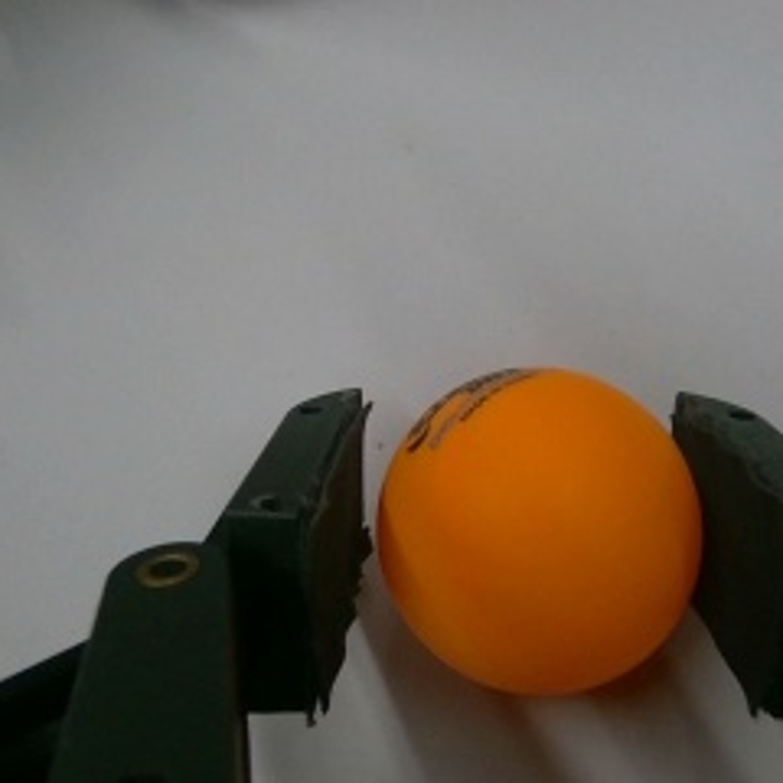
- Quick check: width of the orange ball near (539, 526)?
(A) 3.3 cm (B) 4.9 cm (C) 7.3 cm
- A
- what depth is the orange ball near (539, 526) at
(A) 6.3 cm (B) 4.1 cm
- A
